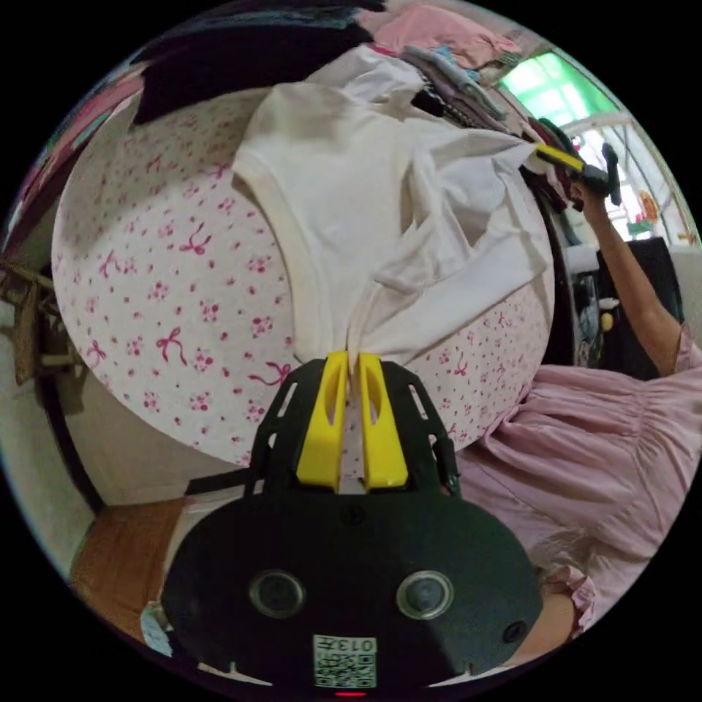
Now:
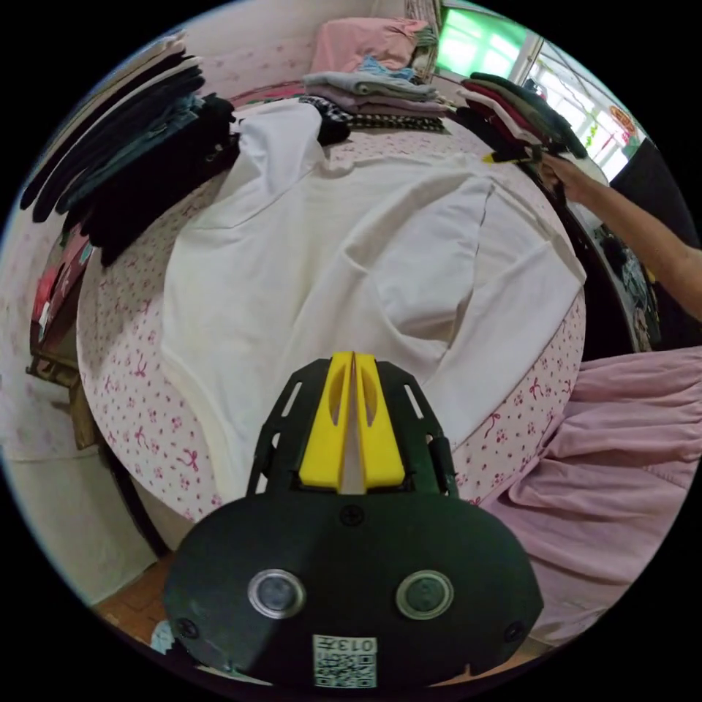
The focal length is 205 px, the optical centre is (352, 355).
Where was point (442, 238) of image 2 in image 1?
[496, 241]
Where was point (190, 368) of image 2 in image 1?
[313, 259]
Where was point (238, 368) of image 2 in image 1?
[370, 278]
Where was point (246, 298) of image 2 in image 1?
[379, 216]
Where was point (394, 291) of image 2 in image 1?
[475, 265]
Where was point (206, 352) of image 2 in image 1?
[334, 248]
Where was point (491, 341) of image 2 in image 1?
[508, 321]
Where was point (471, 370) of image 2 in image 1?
[499, 335]
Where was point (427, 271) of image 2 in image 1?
[492, 261]
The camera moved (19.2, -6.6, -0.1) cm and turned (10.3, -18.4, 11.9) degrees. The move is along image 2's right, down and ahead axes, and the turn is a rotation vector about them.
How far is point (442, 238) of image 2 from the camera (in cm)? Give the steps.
Match in image 1: (496, 241)
Lens distortion: too large to triangulate
Depth by eye ≈ 24.9 cm
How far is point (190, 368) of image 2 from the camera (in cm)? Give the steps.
Match in image 1: (313, 259)
Lens distortion: too large to triangulate
Depth by eye ≈ 18.9 cm
